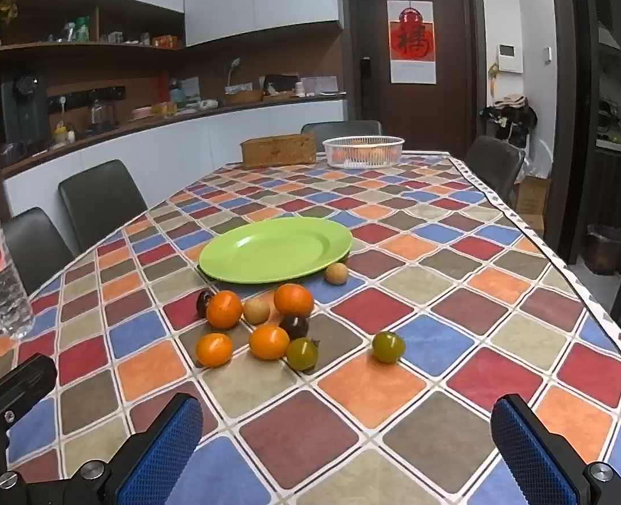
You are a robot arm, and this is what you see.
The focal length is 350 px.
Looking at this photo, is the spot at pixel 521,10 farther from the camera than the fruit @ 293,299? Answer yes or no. Yes
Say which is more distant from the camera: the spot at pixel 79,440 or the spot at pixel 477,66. The spot at pixel 477,66
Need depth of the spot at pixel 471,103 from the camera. 7.4 ft
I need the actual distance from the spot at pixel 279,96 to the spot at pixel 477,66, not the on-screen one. 4.6 ft
